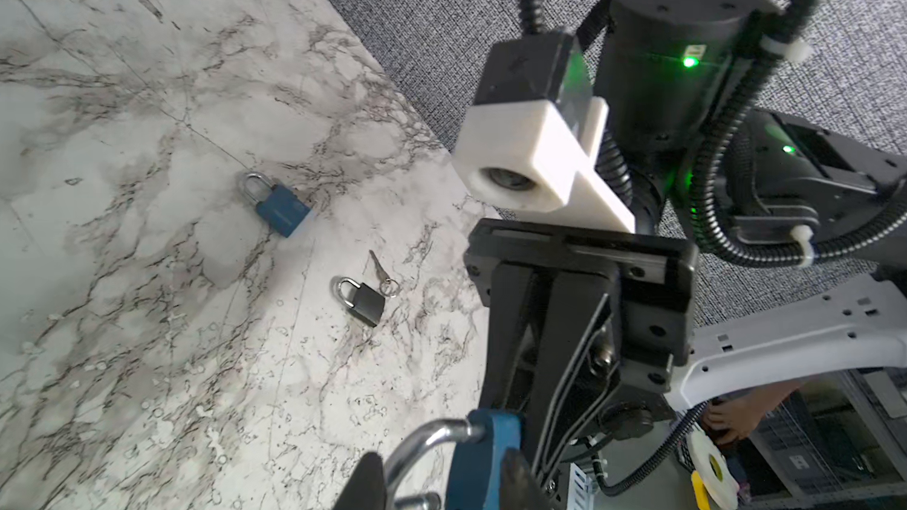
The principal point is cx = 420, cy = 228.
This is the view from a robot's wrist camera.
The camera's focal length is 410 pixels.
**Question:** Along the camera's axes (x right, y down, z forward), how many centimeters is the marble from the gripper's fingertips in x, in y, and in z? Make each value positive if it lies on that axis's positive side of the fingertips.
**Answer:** -19.9, 1.0, 14.6

